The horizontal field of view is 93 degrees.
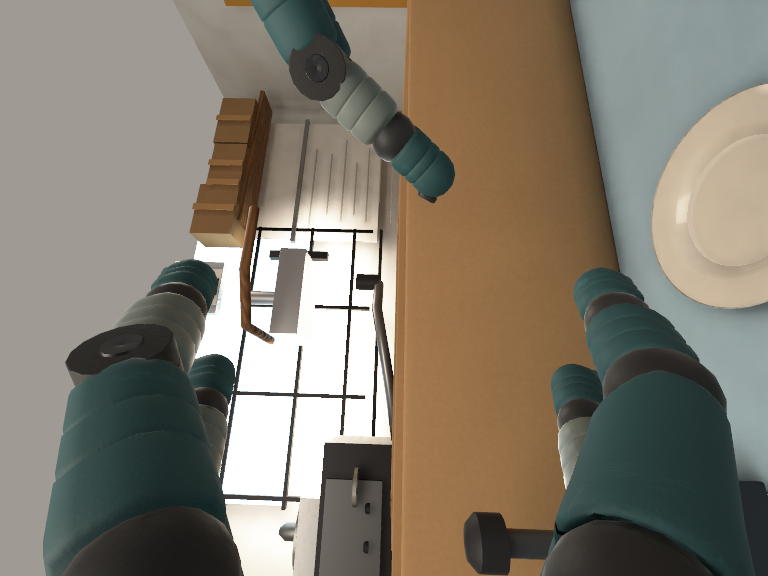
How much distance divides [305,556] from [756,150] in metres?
2.376

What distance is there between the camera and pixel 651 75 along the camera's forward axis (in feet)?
1.401

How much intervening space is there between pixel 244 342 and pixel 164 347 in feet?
10.809

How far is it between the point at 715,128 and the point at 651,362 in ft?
1.268

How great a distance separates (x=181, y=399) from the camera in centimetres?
6.1

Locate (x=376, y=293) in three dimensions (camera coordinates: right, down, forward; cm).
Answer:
(-4.4, 3.2, 213.9)

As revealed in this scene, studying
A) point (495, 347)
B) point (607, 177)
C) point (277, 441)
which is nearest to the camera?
point (495, 347)

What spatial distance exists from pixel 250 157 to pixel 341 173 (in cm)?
85.9

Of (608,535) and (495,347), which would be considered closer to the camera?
(608,535)

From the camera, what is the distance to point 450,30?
612mm

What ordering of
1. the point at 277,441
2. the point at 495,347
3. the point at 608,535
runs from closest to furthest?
the point at 608,535, the point at 495,347, the point at 277,441

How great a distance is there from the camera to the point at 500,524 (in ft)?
0.990

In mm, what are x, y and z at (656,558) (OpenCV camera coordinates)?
(28, 28, 38)

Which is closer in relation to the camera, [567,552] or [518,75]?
[567,552]

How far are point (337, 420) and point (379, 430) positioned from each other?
0.361 m

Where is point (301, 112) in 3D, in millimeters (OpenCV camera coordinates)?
(-929, -1977, 4101)

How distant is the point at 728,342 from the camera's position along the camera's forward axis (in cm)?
32.0

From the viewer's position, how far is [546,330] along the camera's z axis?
1.468 ft

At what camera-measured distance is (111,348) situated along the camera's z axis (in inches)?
2.72

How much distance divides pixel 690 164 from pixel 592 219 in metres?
0.147

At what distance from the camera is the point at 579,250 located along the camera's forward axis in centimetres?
48.1

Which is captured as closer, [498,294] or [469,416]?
[469,416]

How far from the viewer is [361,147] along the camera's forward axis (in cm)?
375.3
